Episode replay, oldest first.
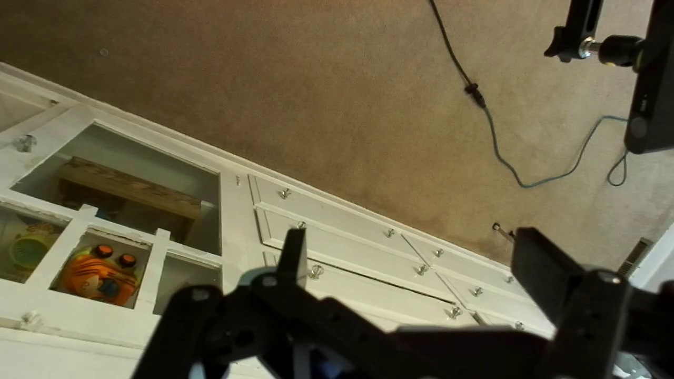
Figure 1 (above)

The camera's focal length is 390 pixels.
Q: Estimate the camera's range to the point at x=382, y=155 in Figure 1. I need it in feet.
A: 4.9
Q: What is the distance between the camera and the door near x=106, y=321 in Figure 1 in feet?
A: 1.6
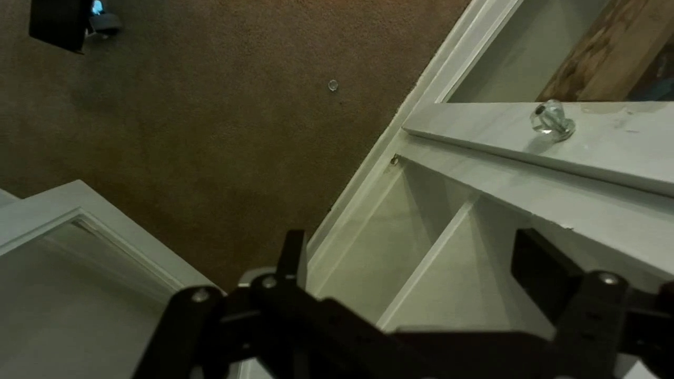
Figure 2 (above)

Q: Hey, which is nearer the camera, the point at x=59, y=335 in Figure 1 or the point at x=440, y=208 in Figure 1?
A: point at x=59, y=335 in Figure 1
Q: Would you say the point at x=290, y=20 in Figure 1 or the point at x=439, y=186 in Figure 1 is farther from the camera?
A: point at x=439, y=186 in Figure 1
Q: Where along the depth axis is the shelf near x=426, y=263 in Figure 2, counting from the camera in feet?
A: 1.6
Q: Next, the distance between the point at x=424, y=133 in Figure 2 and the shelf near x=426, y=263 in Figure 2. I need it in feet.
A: 0.8
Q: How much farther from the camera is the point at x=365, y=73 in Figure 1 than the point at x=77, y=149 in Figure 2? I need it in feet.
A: 1.9
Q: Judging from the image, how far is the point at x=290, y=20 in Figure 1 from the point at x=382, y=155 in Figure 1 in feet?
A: 1.9
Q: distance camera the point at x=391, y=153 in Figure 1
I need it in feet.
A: 4.9
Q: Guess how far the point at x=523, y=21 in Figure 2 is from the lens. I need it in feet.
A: 2.3
